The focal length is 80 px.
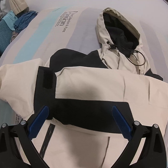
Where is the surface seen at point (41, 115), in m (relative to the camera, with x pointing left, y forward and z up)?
(0.054, 0.085, -0.040)

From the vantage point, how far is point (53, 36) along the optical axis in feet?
1.075

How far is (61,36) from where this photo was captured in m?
0.326

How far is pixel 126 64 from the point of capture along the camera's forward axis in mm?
246

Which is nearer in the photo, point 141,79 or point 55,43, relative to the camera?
point 141,79

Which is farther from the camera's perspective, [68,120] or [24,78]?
[24,78]

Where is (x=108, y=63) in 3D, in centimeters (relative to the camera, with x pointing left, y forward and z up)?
(-7.7, 23.8, 6.6)

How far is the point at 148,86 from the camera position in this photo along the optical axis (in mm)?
203

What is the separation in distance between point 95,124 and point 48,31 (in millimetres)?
490

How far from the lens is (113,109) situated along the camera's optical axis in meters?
0.106

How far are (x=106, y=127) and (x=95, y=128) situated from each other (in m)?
0.026

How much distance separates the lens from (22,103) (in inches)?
7.35

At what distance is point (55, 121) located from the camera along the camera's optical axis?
0.610ft

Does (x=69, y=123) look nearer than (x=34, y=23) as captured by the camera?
Yes

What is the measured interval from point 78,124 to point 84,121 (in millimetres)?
17

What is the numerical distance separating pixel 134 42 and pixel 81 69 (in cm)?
27.8

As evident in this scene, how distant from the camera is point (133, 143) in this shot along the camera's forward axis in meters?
0.042
